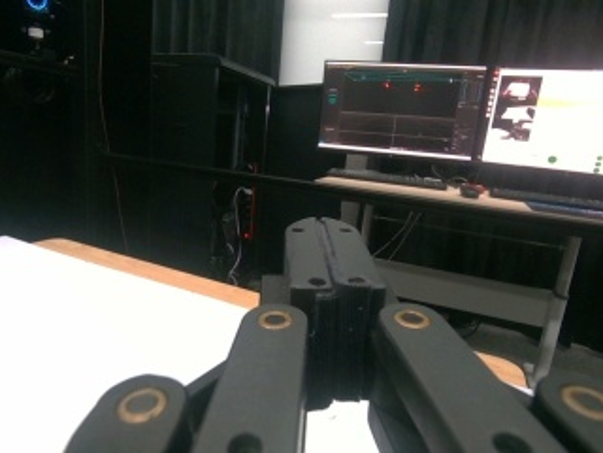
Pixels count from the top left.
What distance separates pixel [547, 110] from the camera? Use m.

1.51m

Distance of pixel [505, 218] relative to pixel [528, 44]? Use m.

1.21m

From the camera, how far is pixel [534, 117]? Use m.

1.53m

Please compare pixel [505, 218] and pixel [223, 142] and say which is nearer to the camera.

pixel [505, 218]

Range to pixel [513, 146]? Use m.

1.58m

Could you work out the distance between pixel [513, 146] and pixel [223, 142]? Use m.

1.33m

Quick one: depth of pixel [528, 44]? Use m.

1.89m

